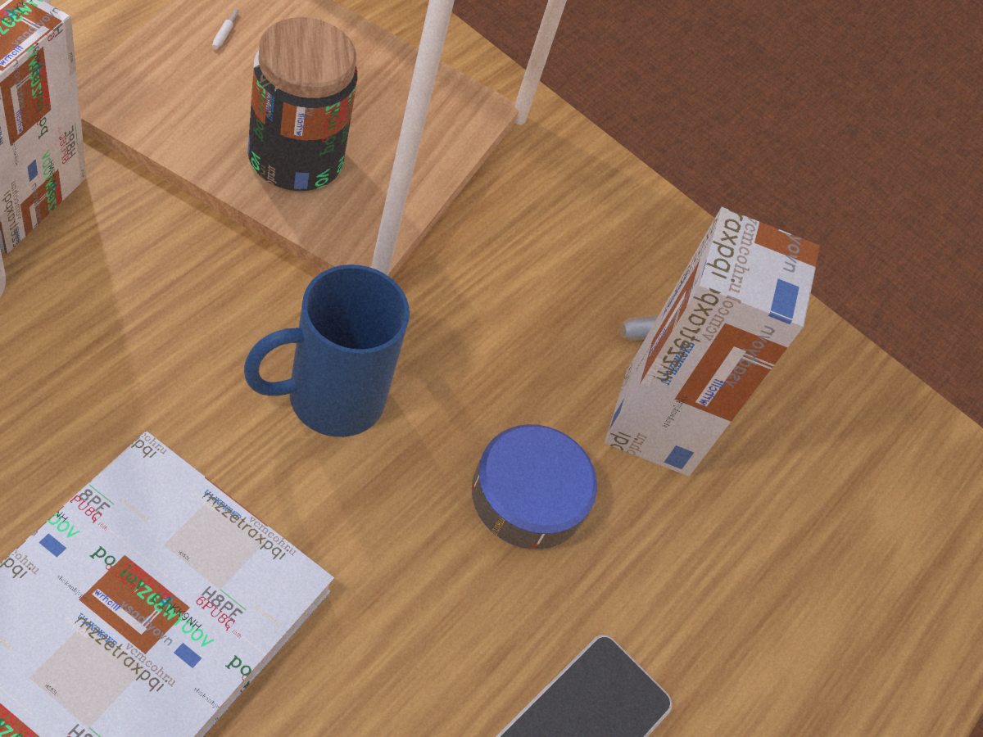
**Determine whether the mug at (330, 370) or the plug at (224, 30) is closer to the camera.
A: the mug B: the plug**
A

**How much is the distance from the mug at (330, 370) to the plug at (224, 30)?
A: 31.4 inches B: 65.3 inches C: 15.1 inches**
C

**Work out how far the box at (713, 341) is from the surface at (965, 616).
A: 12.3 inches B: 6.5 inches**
A

